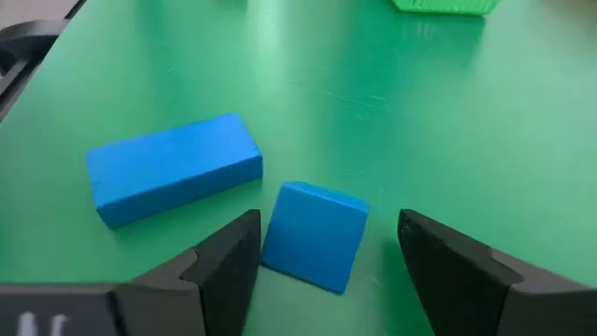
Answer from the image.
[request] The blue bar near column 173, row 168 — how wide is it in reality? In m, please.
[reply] 0.029
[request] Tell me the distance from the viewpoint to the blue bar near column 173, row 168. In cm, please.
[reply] 10.5
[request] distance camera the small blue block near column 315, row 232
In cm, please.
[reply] 10.1
